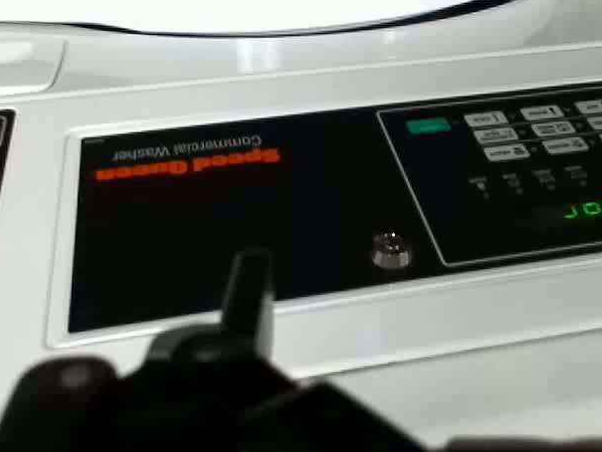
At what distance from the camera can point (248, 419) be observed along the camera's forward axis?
0.095 meters

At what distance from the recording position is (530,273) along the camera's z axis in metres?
0.293

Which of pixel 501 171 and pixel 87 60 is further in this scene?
pixel 87 60

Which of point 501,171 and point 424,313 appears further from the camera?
point 501,171

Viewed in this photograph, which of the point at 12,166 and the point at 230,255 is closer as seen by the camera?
the point at 230,255

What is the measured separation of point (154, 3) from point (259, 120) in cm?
15.8

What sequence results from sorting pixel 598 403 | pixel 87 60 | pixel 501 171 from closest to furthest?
pixel 598 403
pixel 501 171
pixel 87 60

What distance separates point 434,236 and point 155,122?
17.9cm

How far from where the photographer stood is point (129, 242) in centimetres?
32.1

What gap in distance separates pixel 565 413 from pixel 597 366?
26 mm

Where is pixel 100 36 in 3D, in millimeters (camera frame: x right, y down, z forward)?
(-142, -134, 517)

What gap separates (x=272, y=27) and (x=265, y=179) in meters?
0.185

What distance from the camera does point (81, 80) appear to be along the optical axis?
462 millimetres

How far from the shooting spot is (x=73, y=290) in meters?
0.298

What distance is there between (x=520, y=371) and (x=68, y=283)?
0.179 metres

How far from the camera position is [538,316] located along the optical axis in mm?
274

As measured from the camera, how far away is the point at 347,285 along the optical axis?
0.293 meters

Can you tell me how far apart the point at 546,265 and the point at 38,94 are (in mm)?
314

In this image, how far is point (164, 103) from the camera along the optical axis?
0.429 metres

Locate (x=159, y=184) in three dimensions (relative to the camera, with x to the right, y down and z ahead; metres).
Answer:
(-0.069, -0.020, 0.359)

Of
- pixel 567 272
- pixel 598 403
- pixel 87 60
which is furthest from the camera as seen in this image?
pixel 87 60

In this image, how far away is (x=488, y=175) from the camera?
351 mm

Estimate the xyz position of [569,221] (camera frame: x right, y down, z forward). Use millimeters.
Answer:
(119, -2, 319)
